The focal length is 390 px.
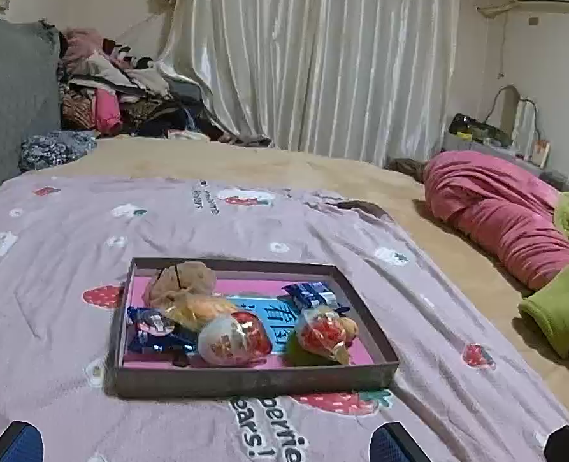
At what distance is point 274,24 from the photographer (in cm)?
252.4

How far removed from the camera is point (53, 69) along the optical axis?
4.697ft

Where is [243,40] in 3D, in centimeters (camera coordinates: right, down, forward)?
(-22.3, -133.5, 250.5)

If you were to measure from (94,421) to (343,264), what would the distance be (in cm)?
47.4

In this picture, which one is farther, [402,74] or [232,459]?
[402,74]

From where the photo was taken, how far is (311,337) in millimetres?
396

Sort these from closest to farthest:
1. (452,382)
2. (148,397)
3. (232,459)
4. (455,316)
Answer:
1. (232,459)
2. (148,397)
3. (452,382)
4. (455,316)

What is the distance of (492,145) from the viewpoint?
2.91 metres

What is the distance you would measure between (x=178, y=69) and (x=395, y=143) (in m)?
1.75

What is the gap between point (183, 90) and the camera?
239.9 cm

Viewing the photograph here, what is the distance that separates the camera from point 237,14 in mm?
2429

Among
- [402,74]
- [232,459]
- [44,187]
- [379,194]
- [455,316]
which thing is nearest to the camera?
[232,459]

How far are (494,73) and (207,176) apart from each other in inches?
123.60

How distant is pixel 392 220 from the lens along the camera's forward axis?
938mm

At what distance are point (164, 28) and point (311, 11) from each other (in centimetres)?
103.5

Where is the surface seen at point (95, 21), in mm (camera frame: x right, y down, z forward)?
(-1186, -1534, 2240)

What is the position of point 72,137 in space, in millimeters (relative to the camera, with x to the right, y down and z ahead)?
(-776, -392, 1323)

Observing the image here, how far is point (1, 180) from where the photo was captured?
95.2cm

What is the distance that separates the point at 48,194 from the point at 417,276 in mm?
784

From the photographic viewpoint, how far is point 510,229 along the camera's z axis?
86.9 cm

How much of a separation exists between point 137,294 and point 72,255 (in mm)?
155

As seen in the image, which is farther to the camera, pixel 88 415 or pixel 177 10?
pixel 177 10

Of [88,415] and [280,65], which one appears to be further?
[280,65]
